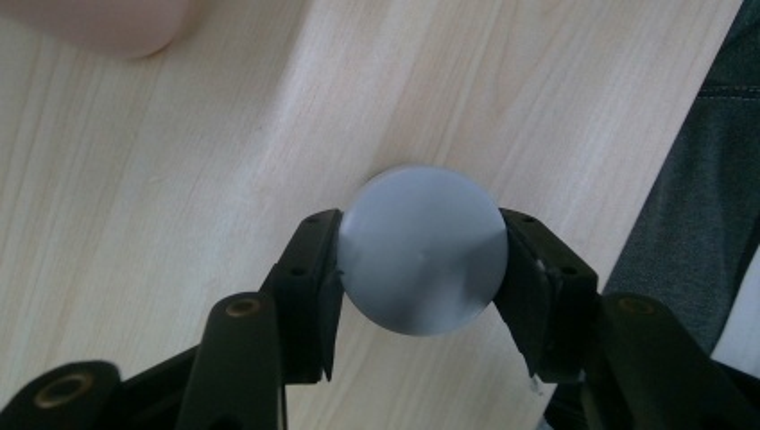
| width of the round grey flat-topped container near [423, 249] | 39 mm. |
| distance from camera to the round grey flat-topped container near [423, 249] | 89 mm. |
